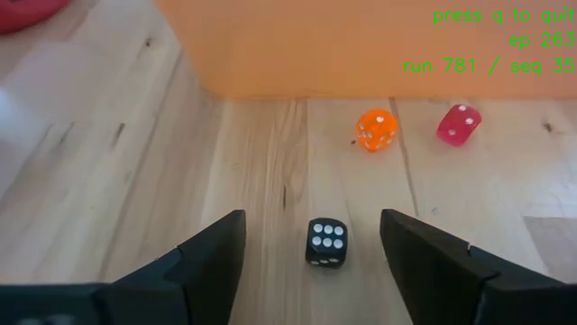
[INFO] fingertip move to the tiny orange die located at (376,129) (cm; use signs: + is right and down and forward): [2.8, -2.6, 3.1]
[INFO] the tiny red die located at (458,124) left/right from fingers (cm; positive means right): 6.6
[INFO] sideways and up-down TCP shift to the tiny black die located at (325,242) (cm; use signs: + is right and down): [0.3, 0.5]
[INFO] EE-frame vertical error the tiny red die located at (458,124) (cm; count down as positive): -2.8
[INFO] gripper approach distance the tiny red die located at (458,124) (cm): 3.4
